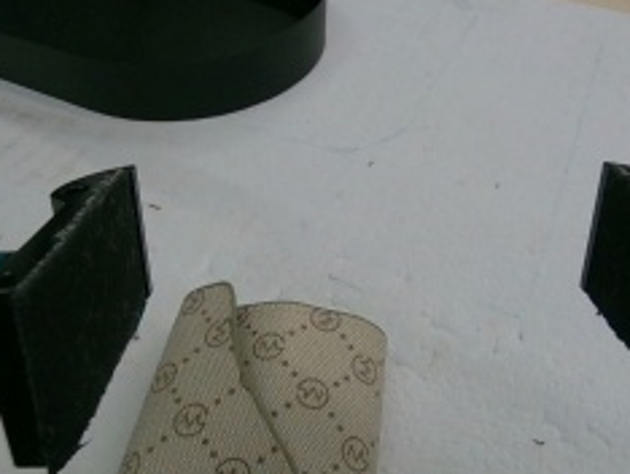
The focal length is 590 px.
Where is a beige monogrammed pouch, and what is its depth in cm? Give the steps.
Location: (259, 421)
Opposite edges: (141, 417), (377, 436)
Size in pixels = √((377 − 141)² + (436 − 417)²) = 237 px
Actual size ≈ 6.0 cm
Distance from the camera = focal length × actual size / size in pixels = 590 × 6.0 / 237 = 14.9 cm
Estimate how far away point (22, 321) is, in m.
0.070
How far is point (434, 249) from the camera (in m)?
0.214
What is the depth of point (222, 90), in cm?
26.2
